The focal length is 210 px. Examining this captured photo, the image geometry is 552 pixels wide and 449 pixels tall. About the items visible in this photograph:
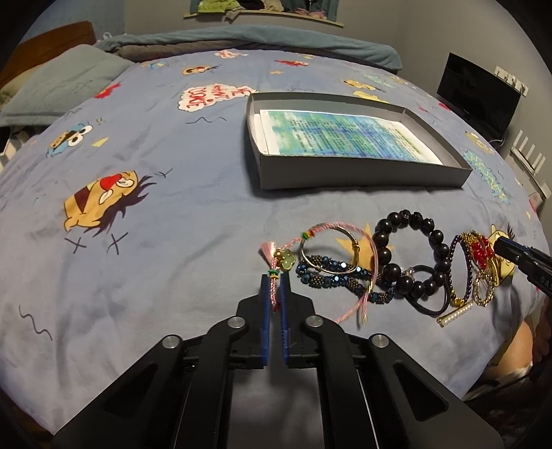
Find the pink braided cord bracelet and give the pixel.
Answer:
[375,259]

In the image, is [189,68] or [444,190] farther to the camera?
[189,68]

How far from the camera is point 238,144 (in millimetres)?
233

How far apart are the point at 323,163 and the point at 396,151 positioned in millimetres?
166

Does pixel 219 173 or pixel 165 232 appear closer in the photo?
pixel 165 232

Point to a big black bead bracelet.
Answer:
(404, 249)

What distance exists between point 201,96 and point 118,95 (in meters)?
0.284

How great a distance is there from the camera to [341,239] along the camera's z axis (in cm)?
16.2

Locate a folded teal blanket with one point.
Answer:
(276, 38)

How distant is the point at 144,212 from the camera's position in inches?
5.96

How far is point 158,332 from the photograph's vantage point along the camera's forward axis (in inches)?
4.10

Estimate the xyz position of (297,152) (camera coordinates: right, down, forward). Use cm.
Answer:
(2.4, -8.5, 22.7)

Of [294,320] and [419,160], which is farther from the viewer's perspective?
[419,160]

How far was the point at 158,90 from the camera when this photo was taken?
0.362m

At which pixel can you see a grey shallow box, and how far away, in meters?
(362, 173), 0.180 meters

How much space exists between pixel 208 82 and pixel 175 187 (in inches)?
14.85

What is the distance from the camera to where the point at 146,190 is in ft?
0.559

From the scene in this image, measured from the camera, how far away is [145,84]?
0.400 metres

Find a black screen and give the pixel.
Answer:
(480,93)

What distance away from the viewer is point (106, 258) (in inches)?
4.92

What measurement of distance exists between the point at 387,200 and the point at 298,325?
0.163m

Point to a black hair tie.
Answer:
[428, 307]

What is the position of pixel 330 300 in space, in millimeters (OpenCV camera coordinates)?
(37, 49, 135)
